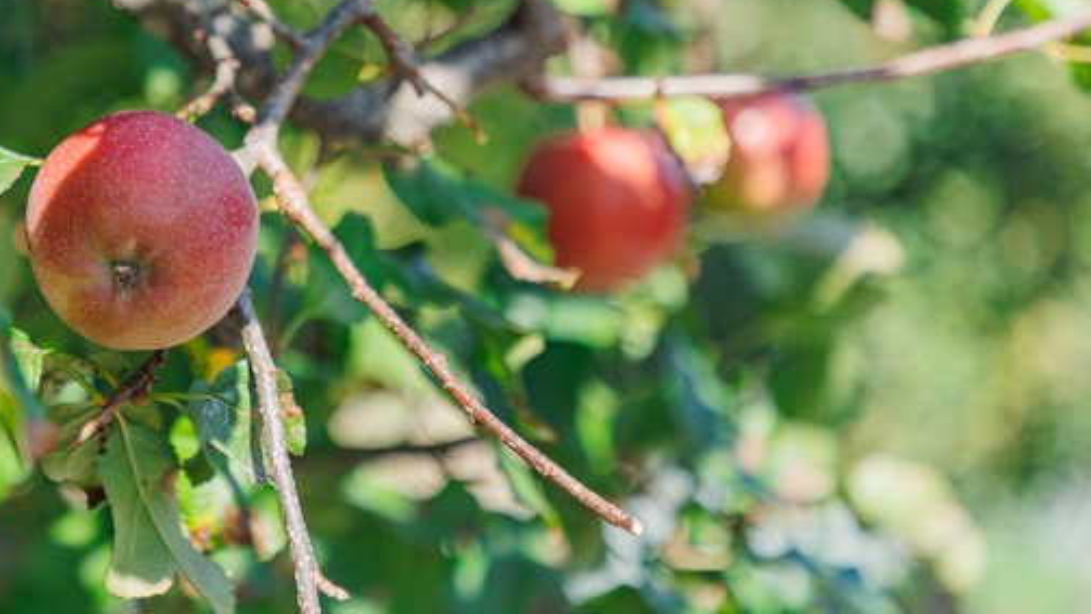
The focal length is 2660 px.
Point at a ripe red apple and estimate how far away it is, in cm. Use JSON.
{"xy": [142, 231], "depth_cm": 81.5}
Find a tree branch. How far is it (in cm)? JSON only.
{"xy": [254, 40], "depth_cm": 99.7}
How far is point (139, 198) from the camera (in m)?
0.818
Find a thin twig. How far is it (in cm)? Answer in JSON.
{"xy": [415, 341], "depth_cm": 79.0}
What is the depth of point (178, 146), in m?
0.832
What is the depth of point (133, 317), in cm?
81.6
